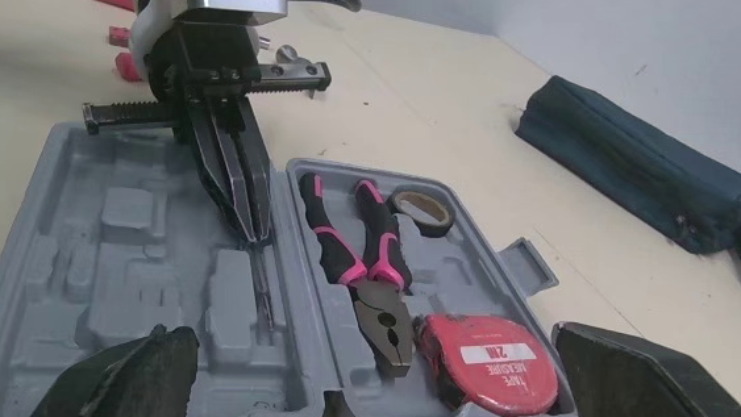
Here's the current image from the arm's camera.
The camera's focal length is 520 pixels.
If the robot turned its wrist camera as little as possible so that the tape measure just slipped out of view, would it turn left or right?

Left

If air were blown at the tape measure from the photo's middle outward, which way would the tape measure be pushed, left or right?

Right

